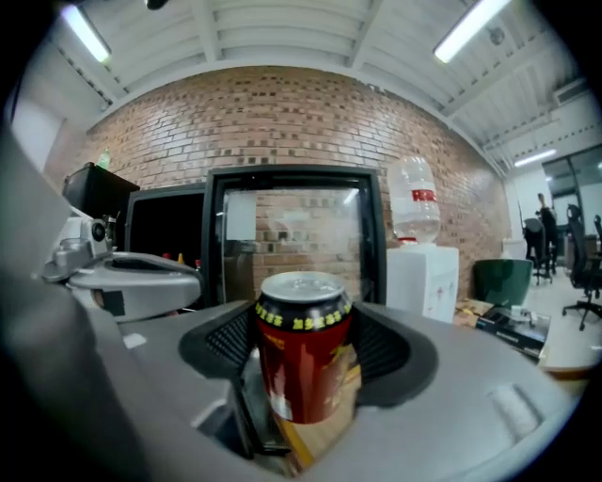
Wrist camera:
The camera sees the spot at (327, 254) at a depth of 0.30 metres.
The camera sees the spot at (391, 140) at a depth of 0.88 metres.
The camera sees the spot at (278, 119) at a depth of 0.76 metres.
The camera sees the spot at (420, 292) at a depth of 0.44 metres.
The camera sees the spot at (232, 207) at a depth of 0.29 metres.
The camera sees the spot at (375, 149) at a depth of 0.84 metres.
